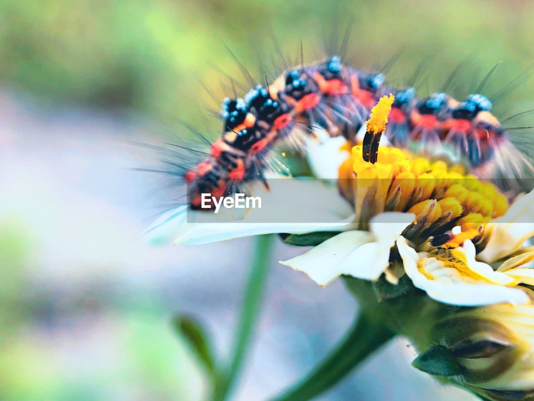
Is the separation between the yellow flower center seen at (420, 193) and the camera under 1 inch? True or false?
false

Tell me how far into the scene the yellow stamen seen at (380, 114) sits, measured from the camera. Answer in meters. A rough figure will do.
0.04 meters

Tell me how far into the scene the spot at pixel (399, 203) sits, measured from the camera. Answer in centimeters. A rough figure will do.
4 centimeters

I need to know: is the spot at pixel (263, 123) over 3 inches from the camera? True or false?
false

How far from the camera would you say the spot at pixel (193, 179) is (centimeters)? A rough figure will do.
5 centimeters

